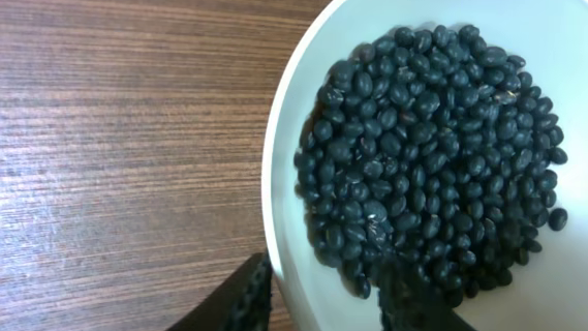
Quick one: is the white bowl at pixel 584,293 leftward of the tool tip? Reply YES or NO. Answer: NO
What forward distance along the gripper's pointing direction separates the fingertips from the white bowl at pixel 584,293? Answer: Estimated 2.7cm.
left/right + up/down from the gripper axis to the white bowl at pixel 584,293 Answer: Move 10.5cm right and 4.0cm down.
